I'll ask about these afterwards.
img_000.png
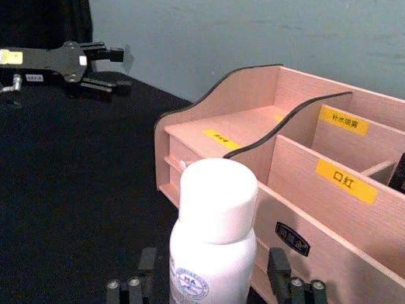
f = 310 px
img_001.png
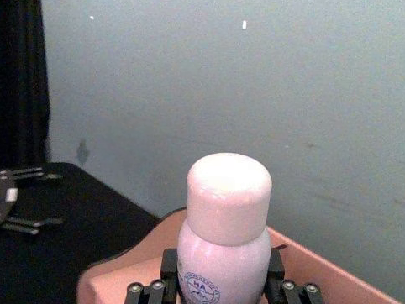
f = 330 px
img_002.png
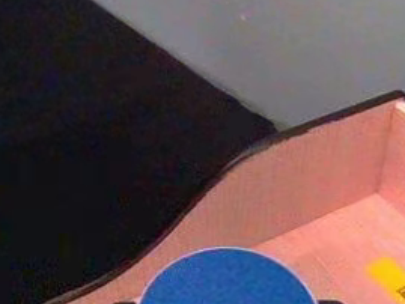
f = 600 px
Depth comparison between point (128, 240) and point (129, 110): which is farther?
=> point (129, 110)
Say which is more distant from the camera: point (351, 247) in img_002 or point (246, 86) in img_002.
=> point (246, 86) in img_002
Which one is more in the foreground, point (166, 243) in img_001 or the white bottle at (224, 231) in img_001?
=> the white bottle at (224, 231) in img_001
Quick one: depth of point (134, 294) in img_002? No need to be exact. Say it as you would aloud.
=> twenty-five centimetres
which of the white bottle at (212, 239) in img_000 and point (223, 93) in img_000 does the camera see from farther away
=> point (223, 93) in img_000
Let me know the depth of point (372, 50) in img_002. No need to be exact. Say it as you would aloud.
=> thirty-six centimetres
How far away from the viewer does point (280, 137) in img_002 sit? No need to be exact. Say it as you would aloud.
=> twenty-four centimetres
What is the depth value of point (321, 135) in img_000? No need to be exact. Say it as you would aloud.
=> thirty-one centimetres
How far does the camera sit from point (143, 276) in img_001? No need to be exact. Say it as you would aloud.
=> thirty-five centimetres
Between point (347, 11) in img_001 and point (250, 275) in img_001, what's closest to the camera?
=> point (250, 275) in img_001
